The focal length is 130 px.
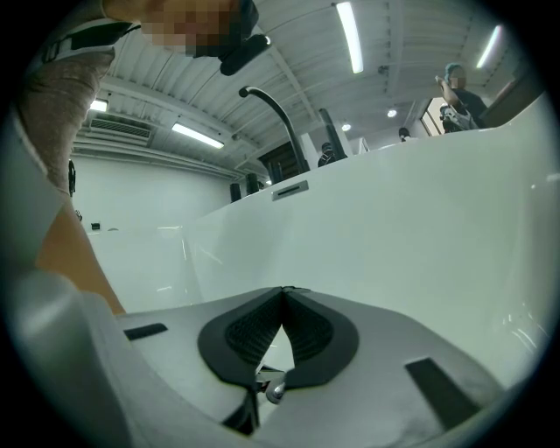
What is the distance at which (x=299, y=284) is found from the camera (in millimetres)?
325

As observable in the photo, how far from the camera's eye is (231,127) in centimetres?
243.5

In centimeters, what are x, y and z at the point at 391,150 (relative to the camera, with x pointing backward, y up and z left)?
(-21.4, 14.7, -23.4)

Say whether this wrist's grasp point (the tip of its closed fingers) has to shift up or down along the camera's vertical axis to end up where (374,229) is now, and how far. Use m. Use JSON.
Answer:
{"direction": "up", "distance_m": 0.032}

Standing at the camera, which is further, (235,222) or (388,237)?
(235,222)

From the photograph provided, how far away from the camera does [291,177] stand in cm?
434.0

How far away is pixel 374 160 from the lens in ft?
0.770

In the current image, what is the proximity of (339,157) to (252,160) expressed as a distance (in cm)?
386.1

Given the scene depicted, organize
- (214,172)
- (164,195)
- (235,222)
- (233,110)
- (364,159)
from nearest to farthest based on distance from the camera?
1. (364,159)
2. (235,222)
3. (233,110)
4. (164,195)
5. (214,172)

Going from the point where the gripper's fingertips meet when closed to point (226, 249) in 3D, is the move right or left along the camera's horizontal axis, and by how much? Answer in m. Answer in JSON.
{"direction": "left", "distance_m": 0.208}

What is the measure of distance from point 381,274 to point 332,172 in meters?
0.250

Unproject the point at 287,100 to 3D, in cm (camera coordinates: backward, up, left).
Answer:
(-187.0, 213.8, -9.6)

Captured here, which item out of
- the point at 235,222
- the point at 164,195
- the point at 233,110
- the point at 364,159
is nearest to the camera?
the point at 364,159

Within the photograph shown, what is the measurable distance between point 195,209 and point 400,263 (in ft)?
12.576

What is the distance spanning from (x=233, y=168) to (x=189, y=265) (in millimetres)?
4047

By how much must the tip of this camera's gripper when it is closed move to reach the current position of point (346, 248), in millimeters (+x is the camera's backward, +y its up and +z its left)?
(-161, -9, -147)

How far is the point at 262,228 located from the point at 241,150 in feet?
12.136

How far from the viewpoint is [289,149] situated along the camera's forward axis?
11.273ft

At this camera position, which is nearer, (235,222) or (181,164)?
(235,222)

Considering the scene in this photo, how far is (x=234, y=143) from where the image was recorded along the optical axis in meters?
2.982

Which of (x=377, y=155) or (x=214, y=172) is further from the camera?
(x=214, y=172)

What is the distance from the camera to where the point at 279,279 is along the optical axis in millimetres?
356

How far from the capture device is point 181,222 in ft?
8.901

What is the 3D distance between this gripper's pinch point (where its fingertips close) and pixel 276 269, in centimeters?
26.8

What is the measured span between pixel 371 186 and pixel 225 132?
10.194 feet

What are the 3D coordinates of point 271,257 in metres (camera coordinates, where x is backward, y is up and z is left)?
(-0.369, -0.109, 0.030)

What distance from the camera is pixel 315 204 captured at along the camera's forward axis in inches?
11.97
